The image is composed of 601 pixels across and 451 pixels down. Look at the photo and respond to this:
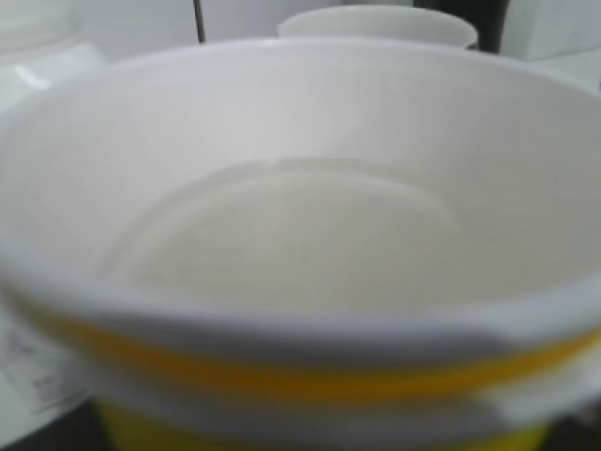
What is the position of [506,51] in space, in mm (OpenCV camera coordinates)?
(181, -153, 421)

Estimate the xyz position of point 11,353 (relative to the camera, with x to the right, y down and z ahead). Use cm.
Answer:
(-8.1, 3.6, 13.7)

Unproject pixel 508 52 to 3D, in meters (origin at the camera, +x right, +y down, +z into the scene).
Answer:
(0.184, -0.153, 0.423)

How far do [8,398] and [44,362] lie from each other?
29 mm

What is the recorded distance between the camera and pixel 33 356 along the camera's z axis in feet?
0.460

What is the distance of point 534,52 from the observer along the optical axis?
1.435 ft

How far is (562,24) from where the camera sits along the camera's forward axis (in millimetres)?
438

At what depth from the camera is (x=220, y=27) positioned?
31.4cm

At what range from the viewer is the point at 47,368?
0.476 ft

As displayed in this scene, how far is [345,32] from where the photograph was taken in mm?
216

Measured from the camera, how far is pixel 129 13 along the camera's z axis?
11.38 inches

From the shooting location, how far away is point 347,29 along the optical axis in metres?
0.216

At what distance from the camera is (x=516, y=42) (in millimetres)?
419
